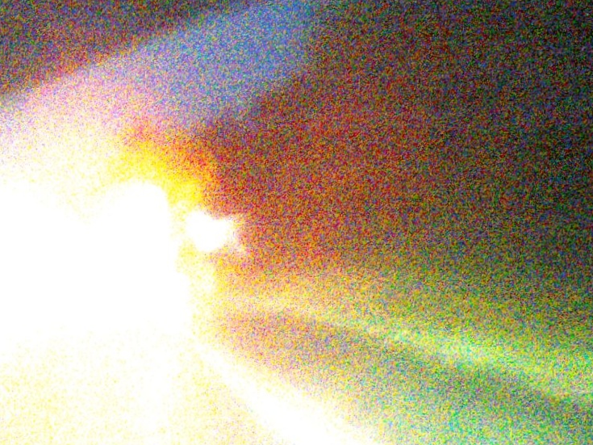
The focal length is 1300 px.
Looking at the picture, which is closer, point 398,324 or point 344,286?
point 398,324

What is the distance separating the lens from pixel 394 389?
13.3 m

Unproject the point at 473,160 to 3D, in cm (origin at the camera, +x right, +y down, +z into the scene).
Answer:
(431, -144, 3294)

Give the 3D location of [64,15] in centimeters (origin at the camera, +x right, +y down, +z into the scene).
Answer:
(-445, -380, 2482)

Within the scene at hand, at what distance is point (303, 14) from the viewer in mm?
37188

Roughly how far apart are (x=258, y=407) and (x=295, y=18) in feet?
82.4

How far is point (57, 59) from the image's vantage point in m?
28.3

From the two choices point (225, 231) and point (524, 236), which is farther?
point (225, 231)

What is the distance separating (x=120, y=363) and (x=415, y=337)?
18.9 feet

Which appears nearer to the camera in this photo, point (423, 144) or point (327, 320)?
point (327, 320)

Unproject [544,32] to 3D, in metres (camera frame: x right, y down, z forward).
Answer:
(5.05, -3.73, 27.80)

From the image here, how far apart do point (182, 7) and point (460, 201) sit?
10.4 meters

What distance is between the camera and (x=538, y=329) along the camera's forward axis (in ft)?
64.5

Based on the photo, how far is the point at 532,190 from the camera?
29112 millimetres

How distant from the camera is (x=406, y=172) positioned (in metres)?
37.9

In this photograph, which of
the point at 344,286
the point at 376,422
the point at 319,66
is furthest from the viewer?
the point at 319,66

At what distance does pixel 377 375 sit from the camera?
1419 cm

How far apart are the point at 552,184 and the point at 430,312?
4206 mm

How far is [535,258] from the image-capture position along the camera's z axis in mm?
26842

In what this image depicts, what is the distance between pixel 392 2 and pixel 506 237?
8.60 meters

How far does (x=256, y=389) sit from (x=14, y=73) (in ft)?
60.6

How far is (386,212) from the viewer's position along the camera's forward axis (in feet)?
130

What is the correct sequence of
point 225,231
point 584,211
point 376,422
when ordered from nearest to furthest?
point 376,422 → point 584,211 → point 225,231
